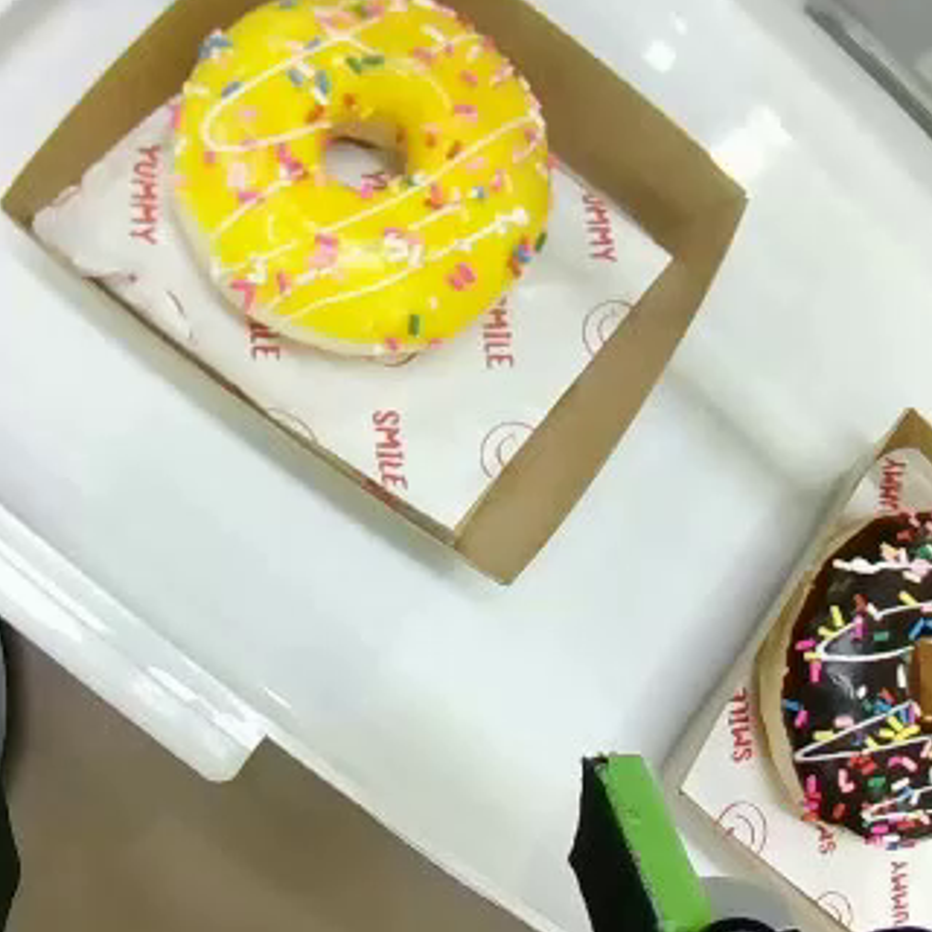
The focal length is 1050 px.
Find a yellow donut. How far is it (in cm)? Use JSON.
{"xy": [345, 269], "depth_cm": 23.1}
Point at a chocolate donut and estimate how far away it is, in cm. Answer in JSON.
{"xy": [915, 656], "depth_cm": 25.4}
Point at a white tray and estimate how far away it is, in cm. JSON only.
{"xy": [202, 575], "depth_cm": 24.7}
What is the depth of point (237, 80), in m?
0.23
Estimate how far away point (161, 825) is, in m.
0.24
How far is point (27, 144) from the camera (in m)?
0.25
